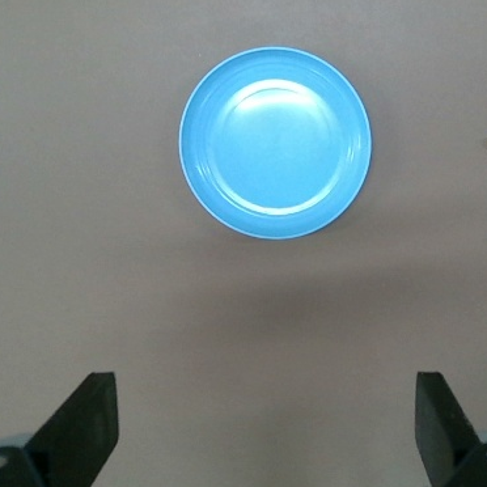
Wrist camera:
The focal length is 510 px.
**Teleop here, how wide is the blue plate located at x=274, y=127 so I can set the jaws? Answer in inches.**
About 7.7 inches across.

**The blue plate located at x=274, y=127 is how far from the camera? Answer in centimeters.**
That's 53.6 centimeters.

